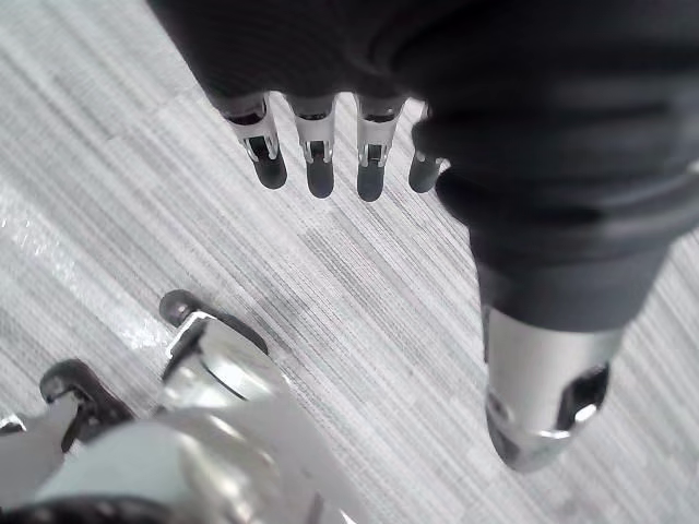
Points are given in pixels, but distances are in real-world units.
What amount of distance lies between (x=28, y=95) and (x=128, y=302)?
1.193ft

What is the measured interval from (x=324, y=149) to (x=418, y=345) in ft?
1.736

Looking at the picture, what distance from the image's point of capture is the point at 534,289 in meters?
0.065

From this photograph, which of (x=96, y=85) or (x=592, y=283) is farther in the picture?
(x=96, y=85)

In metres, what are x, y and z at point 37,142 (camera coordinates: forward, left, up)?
(0.508, 0.500, 0.201)

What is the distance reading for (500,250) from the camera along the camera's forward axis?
0.065 metres

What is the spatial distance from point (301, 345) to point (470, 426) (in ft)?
1.198

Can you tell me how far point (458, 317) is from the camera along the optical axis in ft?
2.137

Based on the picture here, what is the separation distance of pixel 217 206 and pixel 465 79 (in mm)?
574

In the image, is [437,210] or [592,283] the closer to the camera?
[592,283]

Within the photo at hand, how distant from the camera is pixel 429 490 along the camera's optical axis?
2.009ft

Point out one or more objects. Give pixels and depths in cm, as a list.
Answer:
- ribbed dark cover (524,132): 5.1 cm

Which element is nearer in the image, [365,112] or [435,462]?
[365,112]

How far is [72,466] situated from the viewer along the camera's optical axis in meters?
0.142

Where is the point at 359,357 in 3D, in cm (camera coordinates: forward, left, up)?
(59.8, -0.2, -15.5)

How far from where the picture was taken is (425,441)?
0.618m

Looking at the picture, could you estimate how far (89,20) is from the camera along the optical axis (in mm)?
546

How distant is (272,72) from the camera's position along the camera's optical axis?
0.270 feet
